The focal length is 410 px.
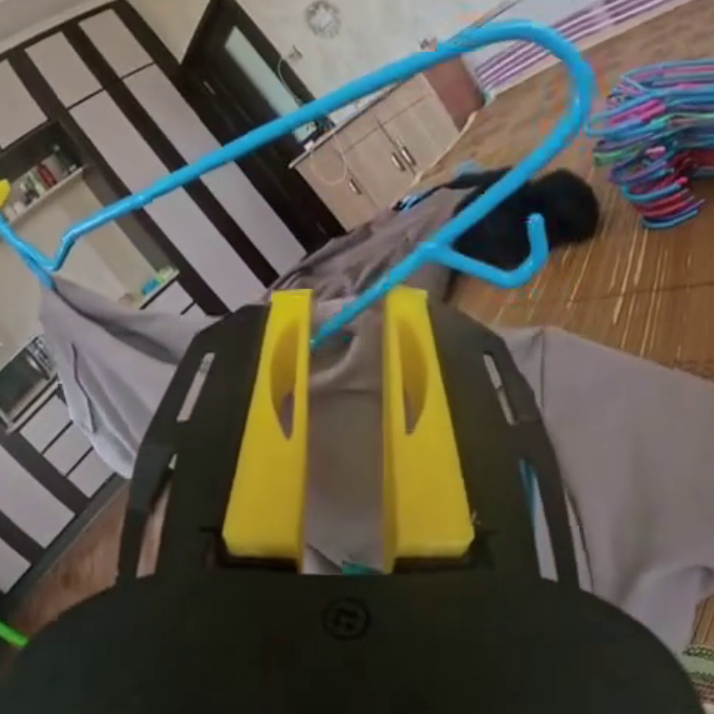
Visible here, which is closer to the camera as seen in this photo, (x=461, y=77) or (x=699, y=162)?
(x=699, y=162)

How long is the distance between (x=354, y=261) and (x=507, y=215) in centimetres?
44.6

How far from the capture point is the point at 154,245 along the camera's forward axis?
310.9 cm

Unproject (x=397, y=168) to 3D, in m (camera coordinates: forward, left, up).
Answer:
(2.182, -0.238, 1.068)

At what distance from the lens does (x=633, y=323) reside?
0.335 m

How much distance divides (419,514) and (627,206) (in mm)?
571

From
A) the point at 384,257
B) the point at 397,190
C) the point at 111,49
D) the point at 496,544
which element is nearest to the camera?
the point at 496,544

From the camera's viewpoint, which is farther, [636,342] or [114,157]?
[114,157]

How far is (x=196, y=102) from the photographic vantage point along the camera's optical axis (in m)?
3.173

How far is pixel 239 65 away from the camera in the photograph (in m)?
2.799

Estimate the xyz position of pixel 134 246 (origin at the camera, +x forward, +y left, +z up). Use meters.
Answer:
(3.378, 2.064, 0.961)

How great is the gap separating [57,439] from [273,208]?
276.4 cm

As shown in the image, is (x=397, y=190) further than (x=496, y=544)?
Yes

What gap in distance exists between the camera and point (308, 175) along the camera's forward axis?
2.606 metres

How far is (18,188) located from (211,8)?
2.278m

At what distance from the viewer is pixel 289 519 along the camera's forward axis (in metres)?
0.067

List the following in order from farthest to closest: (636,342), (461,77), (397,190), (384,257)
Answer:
(397,190) → (461,77) → (384,257) → (636,342)

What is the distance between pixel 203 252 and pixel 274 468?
3.592 metres

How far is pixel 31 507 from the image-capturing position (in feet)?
8.558

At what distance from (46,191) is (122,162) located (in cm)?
76.4

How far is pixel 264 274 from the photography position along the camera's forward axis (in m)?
3.621

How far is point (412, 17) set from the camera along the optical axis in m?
1.791

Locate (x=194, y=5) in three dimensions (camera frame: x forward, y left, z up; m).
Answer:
(2.431, 1.359, 2.842)
